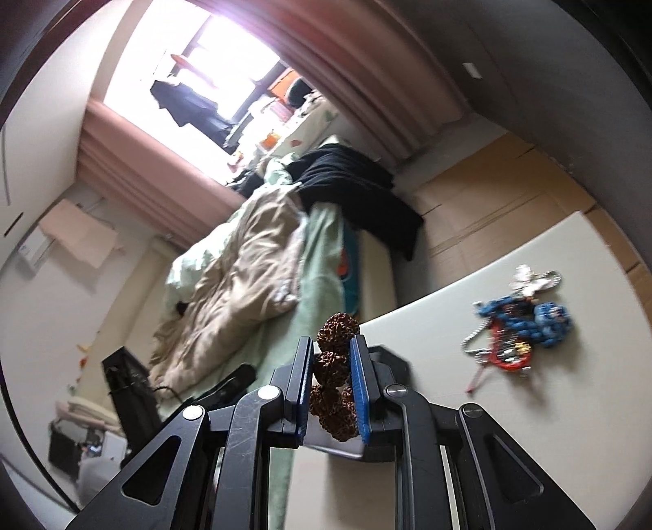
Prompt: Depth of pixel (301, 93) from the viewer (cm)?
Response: 135.9

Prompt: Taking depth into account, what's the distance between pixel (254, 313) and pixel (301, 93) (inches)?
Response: 62.1

